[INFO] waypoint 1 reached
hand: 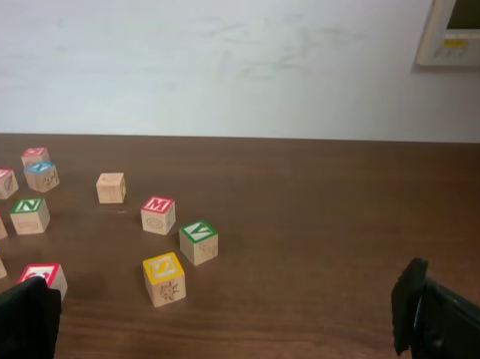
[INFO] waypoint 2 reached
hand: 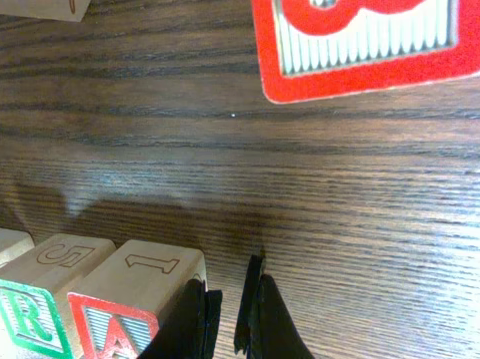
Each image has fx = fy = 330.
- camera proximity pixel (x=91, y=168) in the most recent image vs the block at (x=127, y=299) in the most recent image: The block at (x=127, y=299) in the most recent image.
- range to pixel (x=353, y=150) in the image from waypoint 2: 8.1 cm.
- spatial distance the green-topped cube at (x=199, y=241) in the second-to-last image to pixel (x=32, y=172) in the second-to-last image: 26.9 cm.
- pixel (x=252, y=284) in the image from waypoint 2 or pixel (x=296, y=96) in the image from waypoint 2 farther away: Pixel (x=252, y=284) in the image from waypoint 2.
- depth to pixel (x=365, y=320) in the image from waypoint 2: 9.7 cm.
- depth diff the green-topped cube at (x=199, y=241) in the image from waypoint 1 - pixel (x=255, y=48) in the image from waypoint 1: -22.7 cm.
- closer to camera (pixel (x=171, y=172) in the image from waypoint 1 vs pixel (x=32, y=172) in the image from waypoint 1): Pixel (x=32, y=172) in the image from waypoint 1.
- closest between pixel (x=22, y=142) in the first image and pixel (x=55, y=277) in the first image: Pixel (x=55, y=277) in the first image.
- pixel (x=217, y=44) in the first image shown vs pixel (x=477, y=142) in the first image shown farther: Pixel (x=477, y=142) in the first image shown.
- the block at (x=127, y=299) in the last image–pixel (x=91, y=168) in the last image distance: 4.9 cm.
